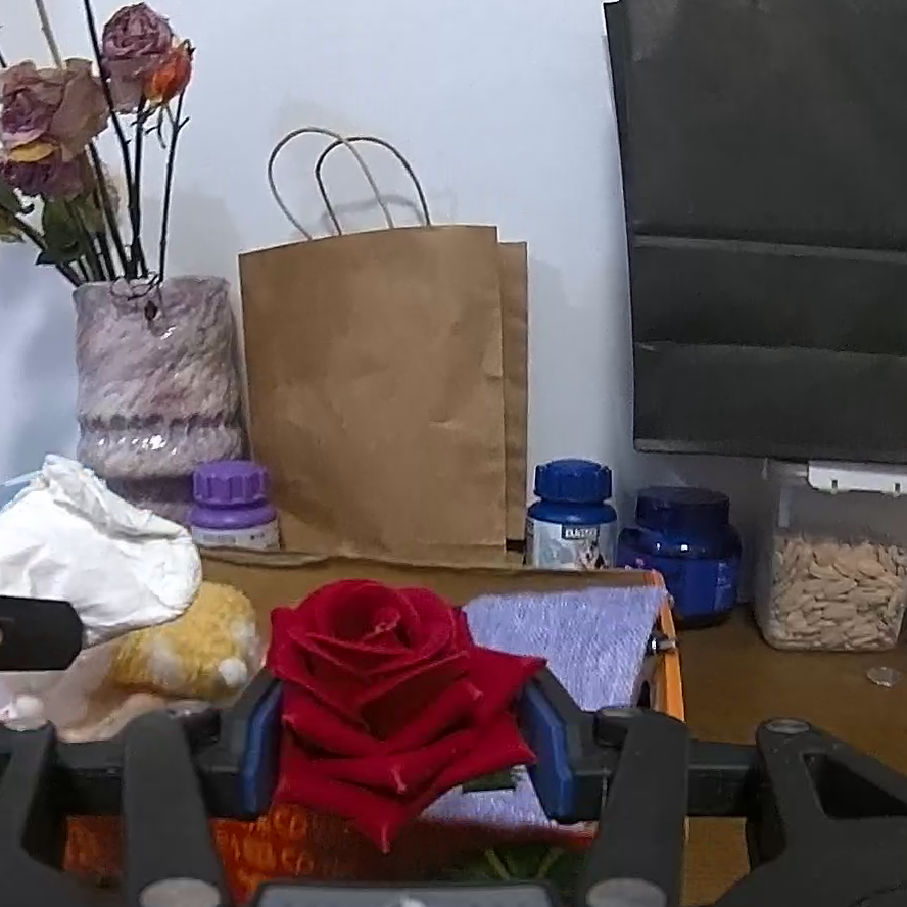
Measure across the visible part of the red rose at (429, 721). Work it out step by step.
Actual size ≈ 3.8 cm
Opposite edges: (284, 706), (518, 731)
Size in pixels = √((518 − 284)² + (731 − 706)²) = 235 px
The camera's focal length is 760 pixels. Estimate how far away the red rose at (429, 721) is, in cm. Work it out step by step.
Depth = focal length × actual size ÷ size in pixels = 760 × 3.8 ÷ 235 = 12.3 cm
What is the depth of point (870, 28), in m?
0.331
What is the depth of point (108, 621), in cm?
19.2
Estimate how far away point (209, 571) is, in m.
0.447
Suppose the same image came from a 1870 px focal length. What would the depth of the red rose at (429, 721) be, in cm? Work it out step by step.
Depth = focal length × actual size ÷ size in pixels = 1870 × 3.8 ÷ 235 = 30.2 cm
